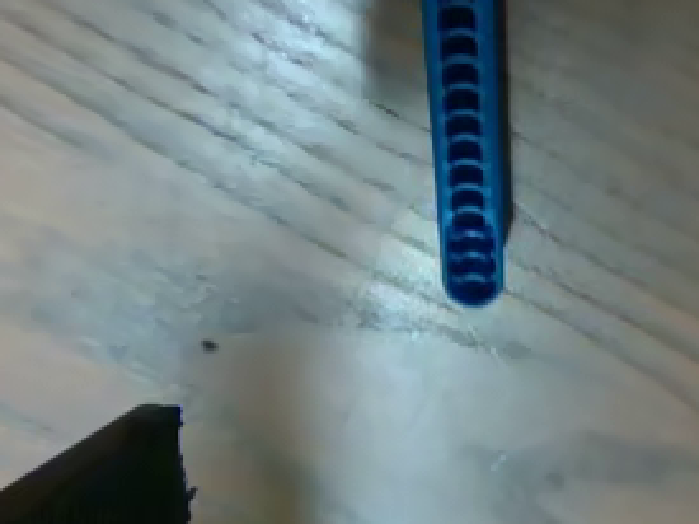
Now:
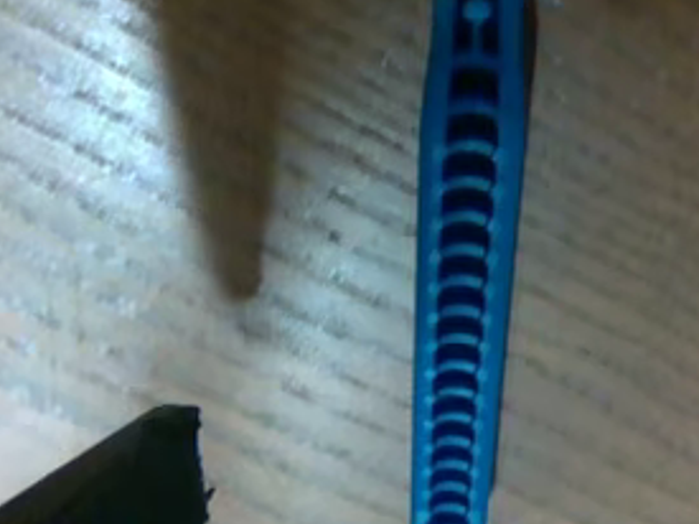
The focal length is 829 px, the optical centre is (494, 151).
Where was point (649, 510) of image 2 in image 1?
[651, 241]
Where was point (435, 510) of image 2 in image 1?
[457, 210]
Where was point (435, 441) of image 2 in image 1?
[450, 138]
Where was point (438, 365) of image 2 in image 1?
[445, 61]
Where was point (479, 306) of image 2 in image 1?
[472, 3]
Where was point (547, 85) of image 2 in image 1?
out of view
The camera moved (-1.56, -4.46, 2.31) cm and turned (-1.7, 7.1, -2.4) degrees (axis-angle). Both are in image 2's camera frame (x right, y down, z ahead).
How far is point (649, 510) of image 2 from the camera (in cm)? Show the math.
In image 1: (651, 241)
Lens distortion: small
With the camera's turn undone = (651, 241) rotated by (1.7, -7.1, 2.4) degrees = (543, 219)
Shift in y = 219 - 510 = -291 px
Pixels from centre = 219 - 151 = 68 px
Depth = (focal length × move down - pixels from centre × move ahead) / shift = (829 × (-4.46) - 68 × 2.31) / (-291) = (-3697.34 - 157.08) / (-291) = -3854.42 / (-291) = 13.2 cm
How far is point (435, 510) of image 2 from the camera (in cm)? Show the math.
In image 1: (457, 210)
Lens distortion: small
With the camera's turn undone = (457, 210) rotated by (1.7, -7.1, 2.4) degrees = (351, 182)
Shift in y = 182 - 510 = -328 px
Pixels from centre = 182 - 151 = 31 px
Depth = (focal length × move down - pixels from centre × move ahead) / shift = (829 × (-4.46) - 31 × 2.31) / (-328) = (-3697.34 - 71.61) / (-328) = -3768.95 / (-328) = 11.5 cm
